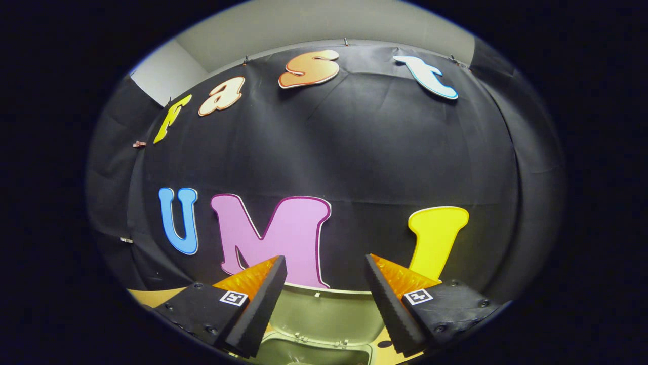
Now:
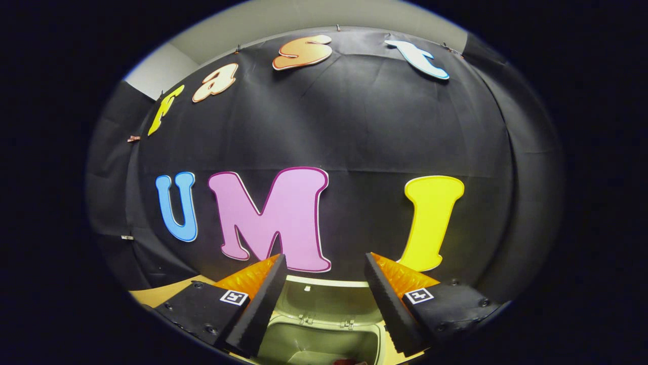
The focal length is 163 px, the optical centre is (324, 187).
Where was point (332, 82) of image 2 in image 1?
[338, 105]
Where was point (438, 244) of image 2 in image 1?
[438, 272]
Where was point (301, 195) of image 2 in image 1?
[303, 224]
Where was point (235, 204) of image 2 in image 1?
[237, 226]
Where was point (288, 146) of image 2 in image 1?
[291, 172]
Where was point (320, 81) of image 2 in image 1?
[326, 104]
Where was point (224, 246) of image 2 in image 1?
[224, 263]
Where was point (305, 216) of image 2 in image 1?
[306, 244]
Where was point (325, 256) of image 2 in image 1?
[324, 281]
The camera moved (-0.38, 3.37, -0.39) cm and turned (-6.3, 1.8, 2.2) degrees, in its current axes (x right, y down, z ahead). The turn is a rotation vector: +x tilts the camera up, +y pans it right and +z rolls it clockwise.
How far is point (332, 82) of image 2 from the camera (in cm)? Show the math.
Match in image 1: (338, 105)
Lens distortion: too large to triangulate
Depth by eye: about 33.5 cm
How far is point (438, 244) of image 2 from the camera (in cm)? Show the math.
Match in image 1: (438, 272)
Lens distortion: too large to triangulate
Depth by eye: about 30.7 cm
